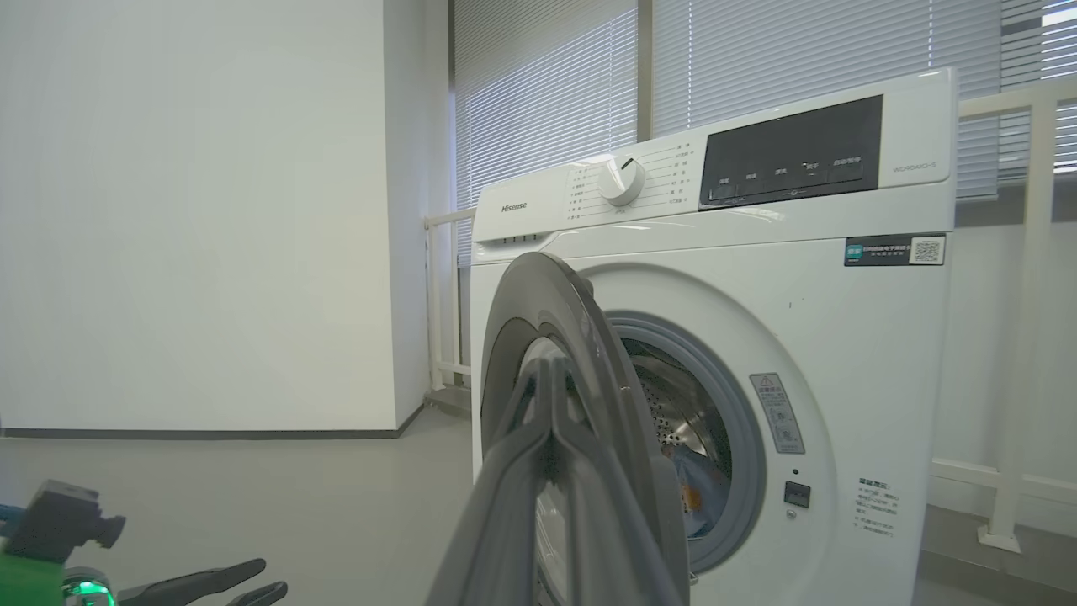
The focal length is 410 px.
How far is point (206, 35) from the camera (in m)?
1.321
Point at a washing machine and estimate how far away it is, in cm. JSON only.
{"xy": [745, 234], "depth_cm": 35.7}
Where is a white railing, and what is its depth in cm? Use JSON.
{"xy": [439, 369], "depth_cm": 196.7}
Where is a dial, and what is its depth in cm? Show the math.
Location: (623, 175)
Edge pixels: (603, 197), (638, 162)
Span in pixels = √((638 − 603)² + (197 − 162)²) = 49 px
Real span ≈ 4.7 cm
Distance = focal length × real span / span in pixels = 410 × 4.7 / 49 = 39.3 cm
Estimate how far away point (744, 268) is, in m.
0.361
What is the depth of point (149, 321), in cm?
140.0
